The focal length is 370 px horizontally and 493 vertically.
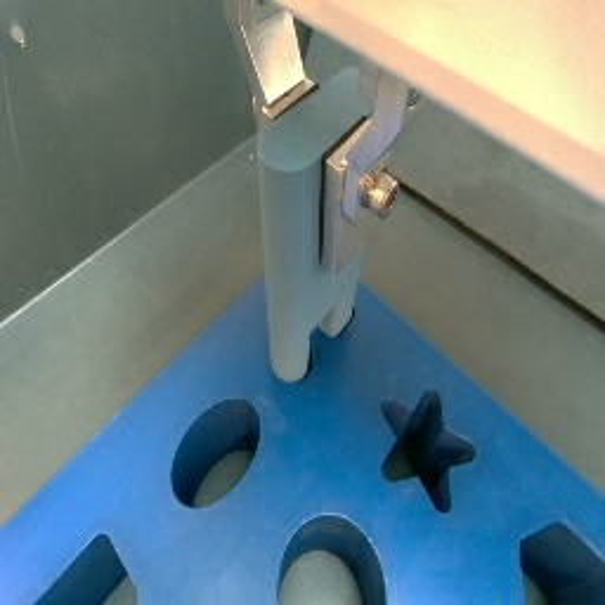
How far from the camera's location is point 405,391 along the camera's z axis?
18.8 centimetres

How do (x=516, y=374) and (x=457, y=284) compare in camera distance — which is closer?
(x=516, y=374)

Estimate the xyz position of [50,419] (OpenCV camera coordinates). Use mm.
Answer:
(-150, 54, 224)

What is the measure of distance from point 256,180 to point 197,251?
8.5 cm

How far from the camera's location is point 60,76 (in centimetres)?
24.6

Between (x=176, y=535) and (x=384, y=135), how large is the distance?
0.138 metres

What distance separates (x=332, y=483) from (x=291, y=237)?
0.087m

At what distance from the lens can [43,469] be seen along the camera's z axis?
209mm

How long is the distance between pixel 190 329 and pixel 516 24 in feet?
0.764

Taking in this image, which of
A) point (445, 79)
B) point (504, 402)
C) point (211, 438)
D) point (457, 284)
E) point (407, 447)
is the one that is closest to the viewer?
point (445, 79)

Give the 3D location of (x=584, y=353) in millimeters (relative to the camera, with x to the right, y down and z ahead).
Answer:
(210, 28, 265)

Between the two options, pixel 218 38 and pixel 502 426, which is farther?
pixel 218 38

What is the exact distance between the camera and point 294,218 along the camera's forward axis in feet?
0.398

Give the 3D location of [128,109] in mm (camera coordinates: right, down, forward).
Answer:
(-130, -112, 285)

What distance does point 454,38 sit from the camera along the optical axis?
67mm

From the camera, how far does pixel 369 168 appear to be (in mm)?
110

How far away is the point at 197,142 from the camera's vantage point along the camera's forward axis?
33.7cm

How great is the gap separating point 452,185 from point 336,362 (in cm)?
20.2

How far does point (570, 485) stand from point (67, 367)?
0.288m

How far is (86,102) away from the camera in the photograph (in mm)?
262

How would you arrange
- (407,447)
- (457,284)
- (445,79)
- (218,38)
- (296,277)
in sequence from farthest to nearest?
(218,38), (457,284), (407,447), (296,277), (445,79)

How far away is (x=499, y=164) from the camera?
30.3 cm

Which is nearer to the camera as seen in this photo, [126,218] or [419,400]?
[419,400]
